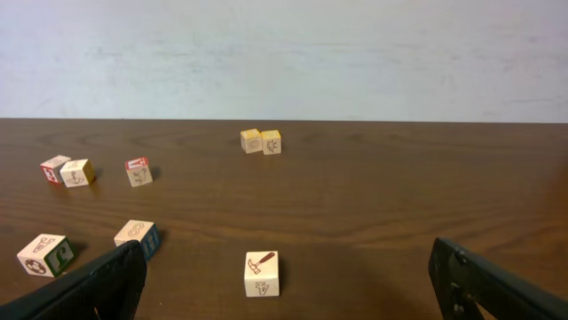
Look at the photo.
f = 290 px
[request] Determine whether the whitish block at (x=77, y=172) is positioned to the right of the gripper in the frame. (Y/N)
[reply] N
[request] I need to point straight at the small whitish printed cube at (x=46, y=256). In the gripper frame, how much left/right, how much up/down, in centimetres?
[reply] 22.6 cm left / 12.7 cm down
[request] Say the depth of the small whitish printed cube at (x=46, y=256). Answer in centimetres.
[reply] 27.3 cm
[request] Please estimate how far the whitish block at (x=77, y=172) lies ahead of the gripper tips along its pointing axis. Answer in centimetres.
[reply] 28.9 cm
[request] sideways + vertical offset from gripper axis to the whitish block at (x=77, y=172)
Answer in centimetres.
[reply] 29.3 cm left / 11.7 cm down
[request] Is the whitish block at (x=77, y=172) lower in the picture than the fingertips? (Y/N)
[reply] N
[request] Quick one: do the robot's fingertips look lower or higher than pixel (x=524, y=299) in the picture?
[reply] higher
